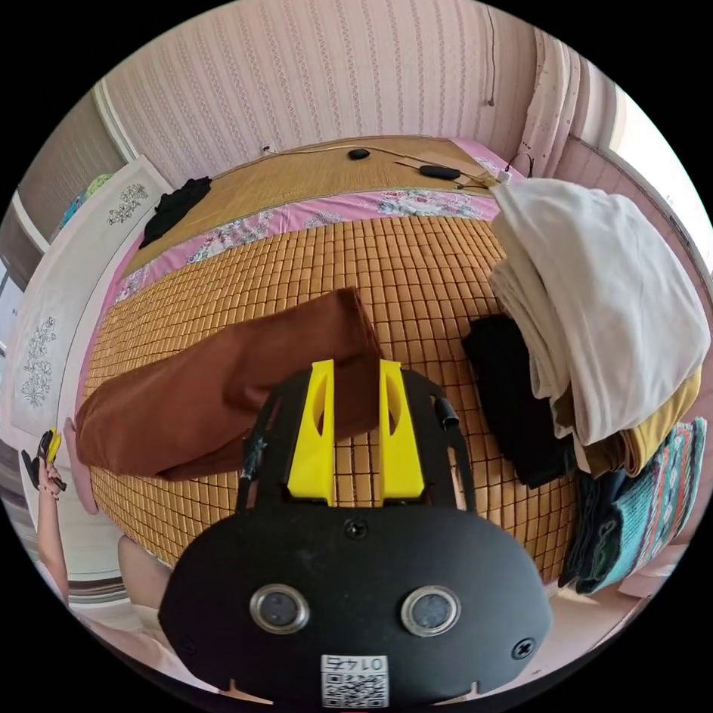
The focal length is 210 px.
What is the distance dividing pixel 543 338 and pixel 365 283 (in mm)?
297

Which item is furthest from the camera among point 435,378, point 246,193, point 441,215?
point 246,193

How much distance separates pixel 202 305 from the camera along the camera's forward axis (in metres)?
0.426

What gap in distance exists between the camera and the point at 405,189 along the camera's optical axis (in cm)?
51.7

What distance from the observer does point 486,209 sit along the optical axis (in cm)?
45.8

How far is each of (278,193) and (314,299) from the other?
0.568 metres

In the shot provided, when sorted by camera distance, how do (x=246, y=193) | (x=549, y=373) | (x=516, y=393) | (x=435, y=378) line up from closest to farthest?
(x=549, y=373) < (x=516, y=393) < (x=435, y=378) < (x=246, y=193)

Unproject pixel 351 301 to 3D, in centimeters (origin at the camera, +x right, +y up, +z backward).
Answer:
(-0.9, 9.5, -35.8)

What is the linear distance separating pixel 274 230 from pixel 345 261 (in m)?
0.260

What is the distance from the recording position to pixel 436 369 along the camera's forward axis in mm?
302

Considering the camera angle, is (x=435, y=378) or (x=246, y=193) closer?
(x=435, y=378)

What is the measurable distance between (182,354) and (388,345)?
42.7 cm

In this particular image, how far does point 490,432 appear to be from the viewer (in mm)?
253

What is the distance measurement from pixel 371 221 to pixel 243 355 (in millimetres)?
420

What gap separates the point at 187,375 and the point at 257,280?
0.810ft

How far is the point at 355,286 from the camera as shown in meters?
0.377

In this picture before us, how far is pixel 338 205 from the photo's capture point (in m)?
0.508

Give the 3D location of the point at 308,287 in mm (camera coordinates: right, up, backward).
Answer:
(-92, 132, -391)

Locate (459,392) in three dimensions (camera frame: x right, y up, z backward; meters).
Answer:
(0.149, -0.052, -0.284)

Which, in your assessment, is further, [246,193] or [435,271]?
[246,193]

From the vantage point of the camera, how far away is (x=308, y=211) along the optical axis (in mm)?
514

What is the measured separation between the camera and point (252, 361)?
33.7 cm

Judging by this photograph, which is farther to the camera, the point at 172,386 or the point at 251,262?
the point at 251,262
